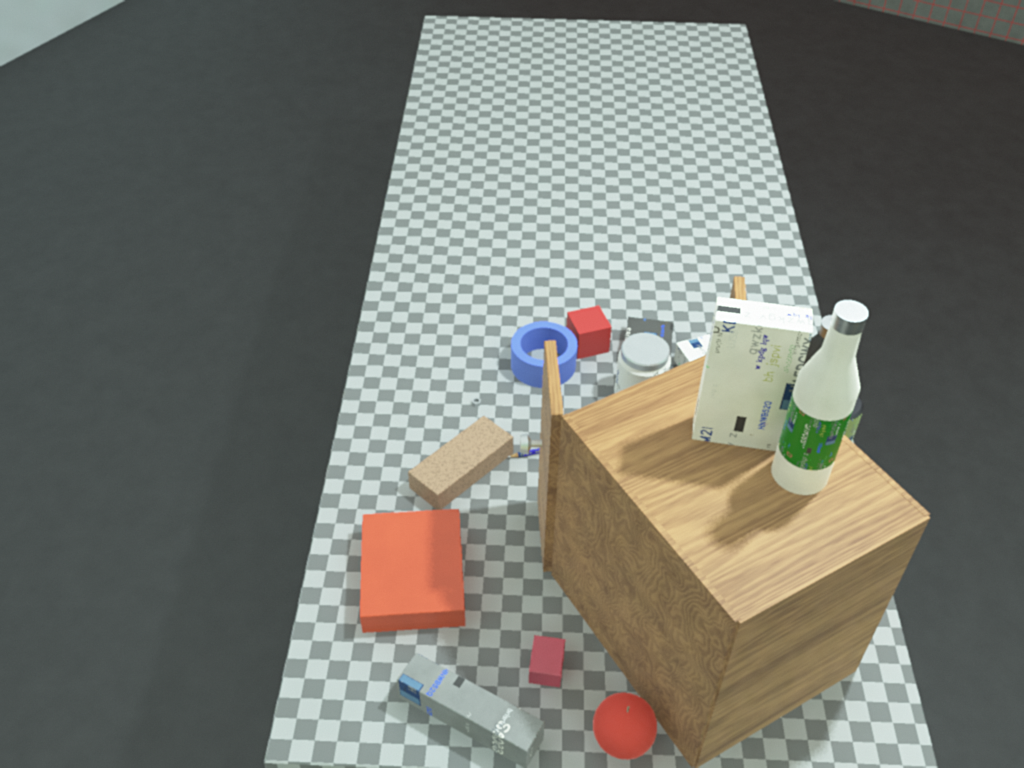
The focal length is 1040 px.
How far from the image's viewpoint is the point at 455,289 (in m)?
1.81

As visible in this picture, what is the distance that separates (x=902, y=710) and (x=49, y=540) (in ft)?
5.85

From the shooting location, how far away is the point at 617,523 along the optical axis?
1.14 metres

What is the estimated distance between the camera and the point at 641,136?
2.17 m

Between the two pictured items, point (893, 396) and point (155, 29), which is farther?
point (155, 29)

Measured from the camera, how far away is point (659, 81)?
2330 mm

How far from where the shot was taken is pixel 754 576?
40.21 inches

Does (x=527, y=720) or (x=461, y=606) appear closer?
(x=527, y=720)

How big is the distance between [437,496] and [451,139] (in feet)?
3.19

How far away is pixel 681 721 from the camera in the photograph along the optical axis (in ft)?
3.88

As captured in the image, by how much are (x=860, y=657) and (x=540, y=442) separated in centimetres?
47.4

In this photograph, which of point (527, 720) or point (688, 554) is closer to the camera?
point (688, 554)

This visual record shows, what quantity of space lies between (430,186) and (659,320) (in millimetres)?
585

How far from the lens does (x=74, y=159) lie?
3299mm

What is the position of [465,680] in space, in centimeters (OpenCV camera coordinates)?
(-5.5, 35.2, 123.1)

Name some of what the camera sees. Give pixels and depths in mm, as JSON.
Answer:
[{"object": "block", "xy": [590, 331], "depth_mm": 1654}]

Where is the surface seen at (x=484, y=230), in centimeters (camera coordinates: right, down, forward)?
(-5.1, -28.6, 193.2)

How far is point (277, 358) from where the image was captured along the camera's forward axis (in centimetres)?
266.3
